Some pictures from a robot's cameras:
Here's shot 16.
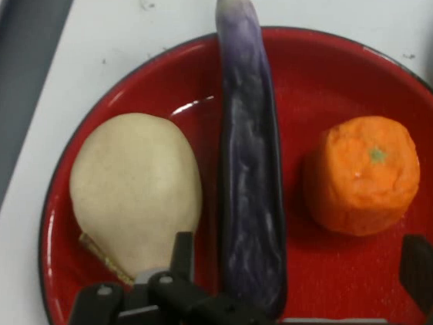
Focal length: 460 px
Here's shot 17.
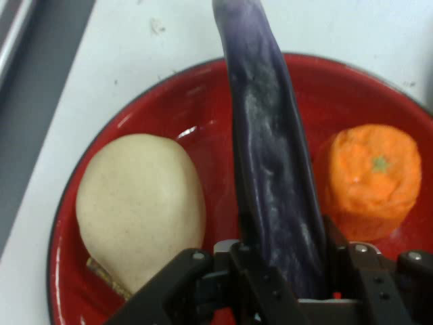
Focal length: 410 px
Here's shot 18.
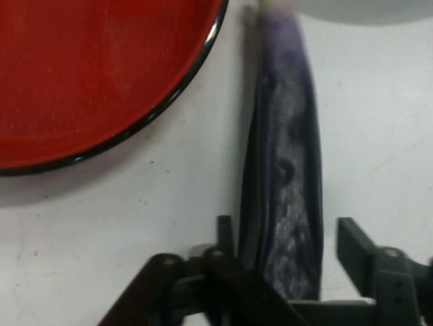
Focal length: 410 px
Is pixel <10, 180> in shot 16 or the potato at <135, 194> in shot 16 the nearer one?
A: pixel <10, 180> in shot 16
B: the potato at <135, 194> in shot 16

B: the potato at <135, 194> in shot 16

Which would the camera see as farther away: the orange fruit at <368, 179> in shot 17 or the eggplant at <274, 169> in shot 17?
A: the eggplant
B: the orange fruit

B: the orange fruit

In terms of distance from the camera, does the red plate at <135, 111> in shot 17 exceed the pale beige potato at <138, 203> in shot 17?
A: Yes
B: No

A: Yes

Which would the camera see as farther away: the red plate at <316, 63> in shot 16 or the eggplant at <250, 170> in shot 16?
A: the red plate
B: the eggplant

A: the red plate

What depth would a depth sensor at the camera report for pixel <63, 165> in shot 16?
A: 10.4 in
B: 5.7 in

A: 10.4 in

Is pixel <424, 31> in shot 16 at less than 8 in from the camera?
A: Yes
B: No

B: No

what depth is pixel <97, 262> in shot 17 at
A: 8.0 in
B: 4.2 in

A: 8.0 in

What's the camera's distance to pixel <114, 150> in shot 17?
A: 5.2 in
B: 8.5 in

B: 8.5 in

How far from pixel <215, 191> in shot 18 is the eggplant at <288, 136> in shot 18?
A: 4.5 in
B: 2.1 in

B: 2.1 in

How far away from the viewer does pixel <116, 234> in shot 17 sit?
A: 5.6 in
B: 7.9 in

B: 7.9 in

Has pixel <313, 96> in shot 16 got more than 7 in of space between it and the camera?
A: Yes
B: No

A: Yes

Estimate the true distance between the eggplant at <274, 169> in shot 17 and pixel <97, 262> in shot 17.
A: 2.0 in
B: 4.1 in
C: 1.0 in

B: 4.1 in

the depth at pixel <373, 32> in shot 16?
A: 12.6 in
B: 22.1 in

A: 12.6 in

